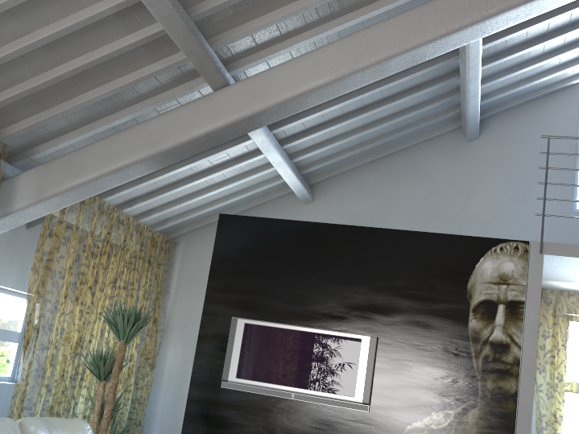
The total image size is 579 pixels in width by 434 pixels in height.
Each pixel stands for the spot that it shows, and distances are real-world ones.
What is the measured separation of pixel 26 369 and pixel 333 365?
1106cm

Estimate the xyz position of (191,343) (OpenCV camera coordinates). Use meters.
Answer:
(-1.16, 1.49, 8.39)

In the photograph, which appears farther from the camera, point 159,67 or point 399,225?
point 399,225

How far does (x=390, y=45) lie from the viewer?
5.16m

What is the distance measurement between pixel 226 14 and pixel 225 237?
7.94 feet

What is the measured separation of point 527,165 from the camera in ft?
26.3

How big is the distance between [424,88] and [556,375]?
23.5ft

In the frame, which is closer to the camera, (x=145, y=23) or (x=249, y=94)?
(x=145, y=23)

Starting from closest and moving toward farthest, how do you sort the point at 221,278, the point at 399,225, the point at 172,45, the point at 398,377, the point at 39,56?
the point at 39,56
the point at 172,45
the point at 398,377
the point at 221,278
the point at 399,225

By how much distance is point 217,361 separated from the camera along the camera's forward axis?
6524 millimetres

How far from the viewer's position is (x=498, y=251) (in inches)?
244

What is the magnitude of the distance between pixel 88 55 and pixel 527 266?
4.00 meters

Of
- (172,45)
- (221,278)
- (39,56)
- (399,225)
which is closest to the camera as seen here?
(39,56)

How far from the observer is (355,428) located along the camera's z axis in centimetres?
610

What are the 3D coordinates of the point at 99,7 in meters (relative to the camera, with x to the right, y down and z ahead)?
(-1.21, -1.33, 4.51)

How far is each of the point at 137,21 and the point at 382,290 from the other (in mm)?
3110

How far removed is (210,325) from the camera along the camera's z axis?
663cm

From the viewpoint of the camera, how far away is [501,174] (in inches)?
317

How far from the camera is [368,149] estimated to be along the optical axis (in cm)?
819

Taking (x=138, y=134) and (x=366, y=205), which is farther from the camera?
(x=366, y=205)

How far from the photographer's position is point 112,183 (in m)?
5.66

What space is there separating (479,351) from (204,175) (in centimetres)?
321

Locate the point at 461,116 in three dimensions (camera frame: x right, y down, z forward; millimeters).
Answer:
(1870, -1094, 7847)
